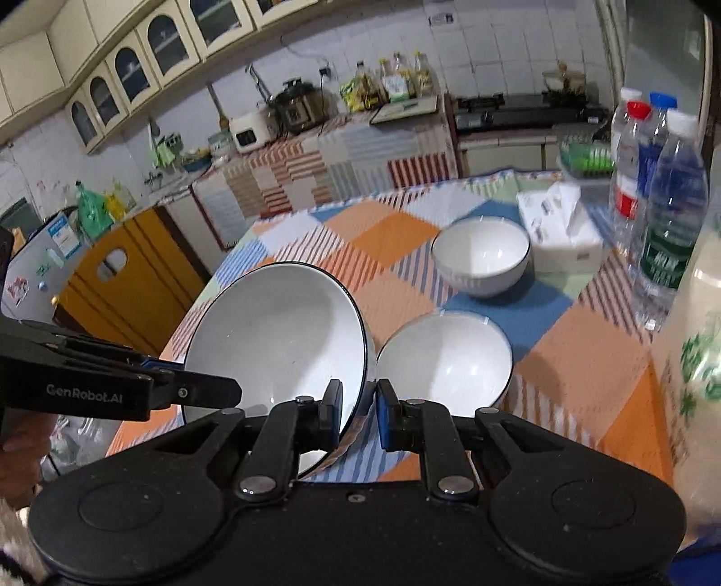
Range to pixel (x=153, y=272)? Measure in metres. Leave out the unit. 0.713
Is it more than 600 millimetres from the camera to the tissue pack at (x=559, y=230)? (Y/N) N
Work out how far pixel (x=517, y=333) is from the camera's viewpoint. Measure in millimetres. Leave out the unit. 329
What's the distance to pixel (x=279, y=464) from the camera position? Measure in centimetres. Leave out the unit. 6.4
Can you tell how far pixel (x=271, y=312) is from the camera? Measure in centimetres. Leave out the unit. 18.1
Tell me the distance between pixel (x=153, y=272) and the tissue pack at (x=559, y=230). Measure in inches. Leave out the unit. 32.5
